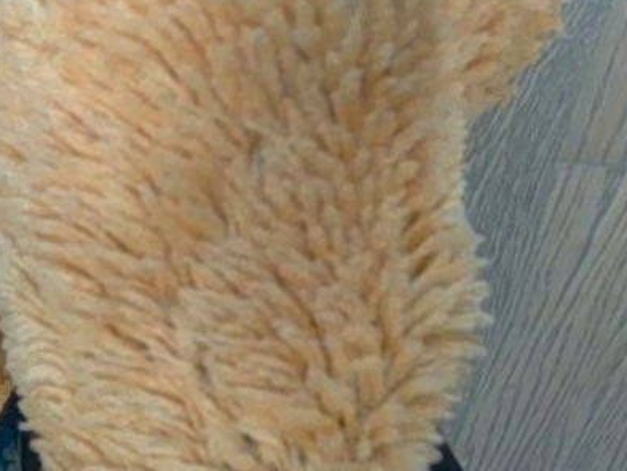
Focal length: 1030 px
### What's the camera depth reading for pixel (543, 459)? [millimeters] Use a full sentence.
Pixel (543, 459) has a depth from the camera of 563 mm.

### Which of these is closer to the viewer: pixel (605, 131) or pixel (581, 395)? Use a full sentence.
Pixel (605, 131) and pixel (581, 395) differ in depth, and the closer of them is pixel (605, 131).

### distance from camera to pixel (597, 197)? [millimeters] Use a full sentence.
The range from the camera to pixel (597, 197) is 487 mm.

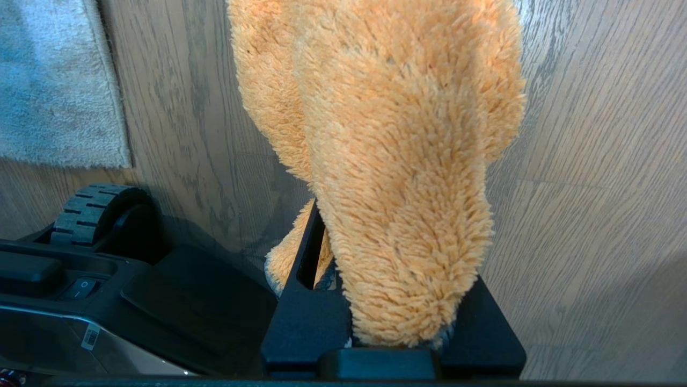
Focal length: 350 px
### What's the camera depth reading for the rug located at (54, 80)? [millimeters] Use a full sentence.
The rug located at (54, 80) has a depth from the camera of 409 mm.

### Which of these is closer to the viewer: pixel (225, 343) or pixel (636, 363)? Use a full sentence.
Pixel (225, 343) and pixel (636, 363) differ in depth, and the closer of them is pixel (225, 343).

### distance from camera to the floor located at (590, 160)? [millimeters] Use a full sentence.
The range from the camera to the floor located at (590, 160) is 417 mm.

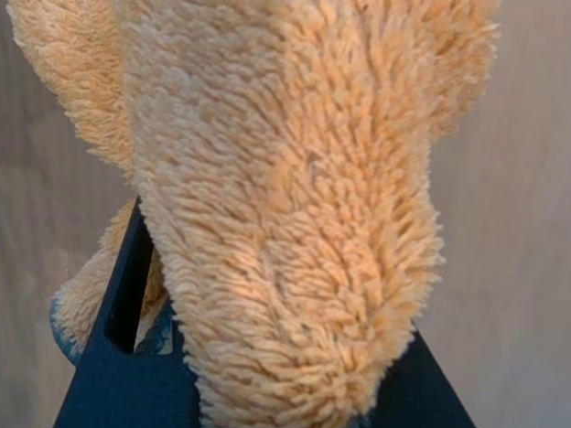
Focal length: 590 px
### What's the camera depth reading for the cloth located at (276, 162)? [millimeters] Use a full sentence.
The cloth located at (276, 162) has a depth from the camera of 68 mm.

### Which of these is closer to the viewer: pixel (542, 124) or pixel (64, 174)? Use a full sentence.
Pixel (542, 124) and pixel (64, 174) differ in depth, and the closer of them is pixel (64, 174).

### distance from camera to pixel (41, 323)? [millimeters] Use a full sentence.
The range from the camera to pixel (41, 323) is 299 mm.

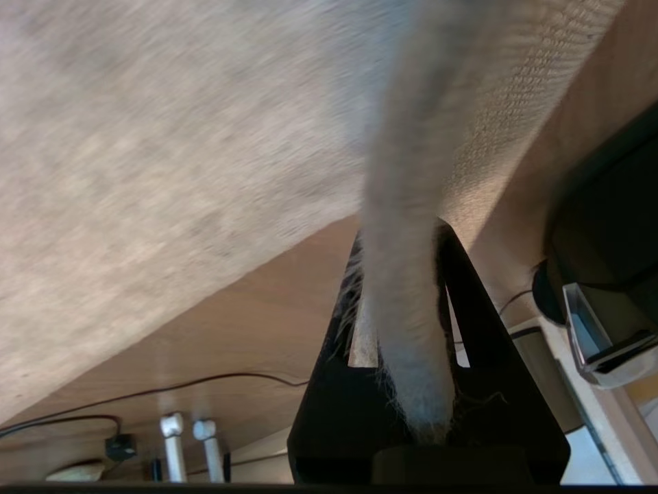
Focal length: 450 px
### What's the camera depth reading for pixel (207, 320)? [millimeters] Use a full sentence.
Pixel (207, 320) has a depth from the camera of 581 mm.

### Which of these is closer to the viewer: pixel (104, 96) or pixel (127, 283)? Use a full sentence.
Pixel (104, 96) and pixel (127, 283) differ in depth, and the closer of them is pixel (104, 96).

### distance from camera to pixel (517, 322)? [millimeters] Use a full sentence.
The range from the camera to pixel (517, 322) is 1145 mm.

